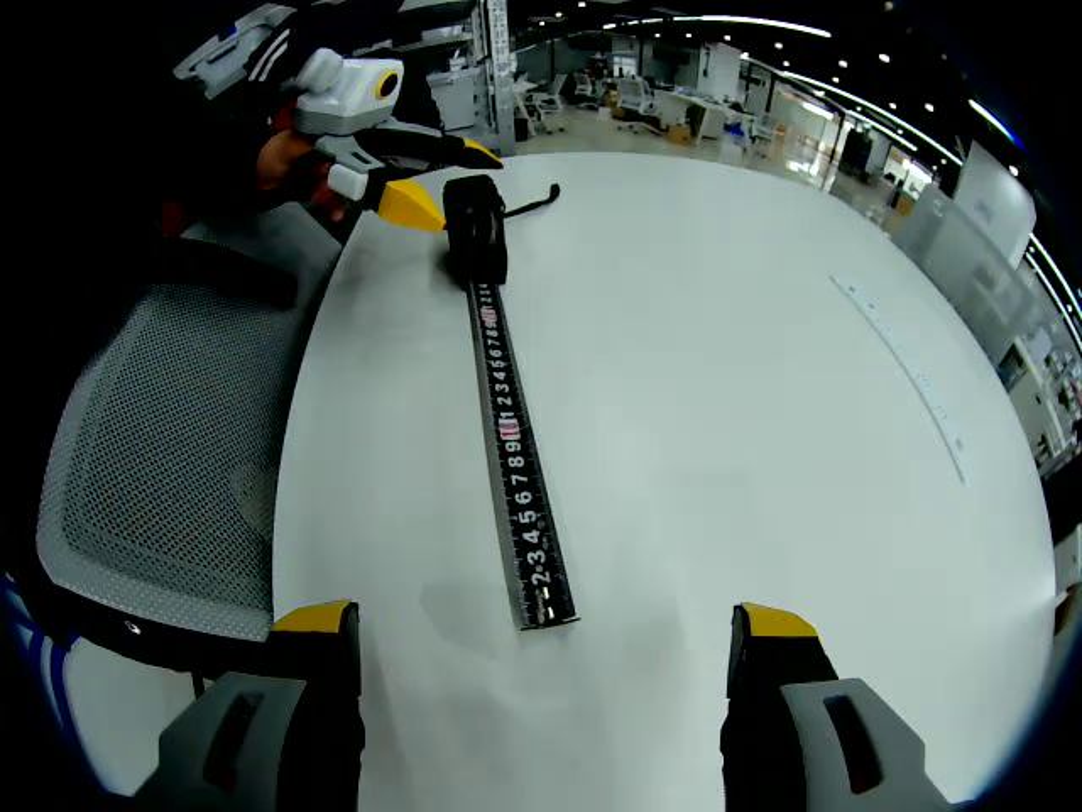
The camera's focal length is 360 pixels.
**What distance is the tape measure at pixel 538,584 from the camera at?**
14.9 cm.

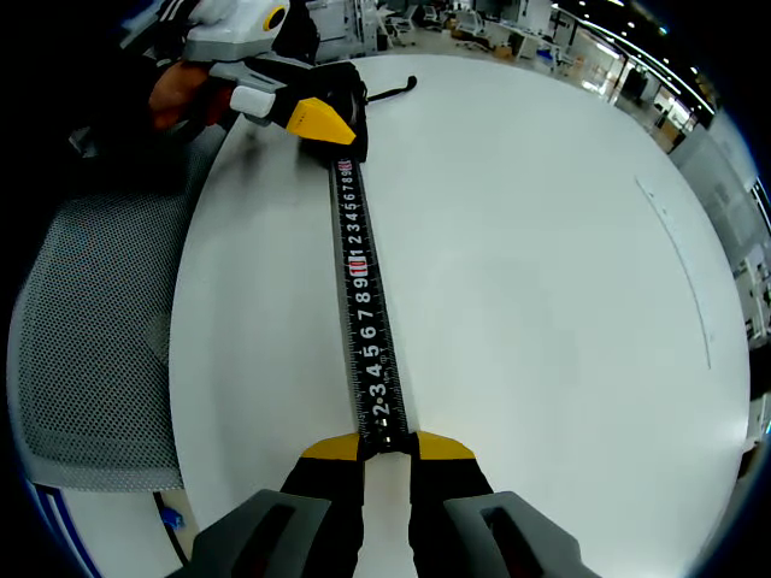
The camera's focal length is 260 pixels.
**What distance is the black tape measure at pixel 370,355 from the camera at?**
12.1 cm.

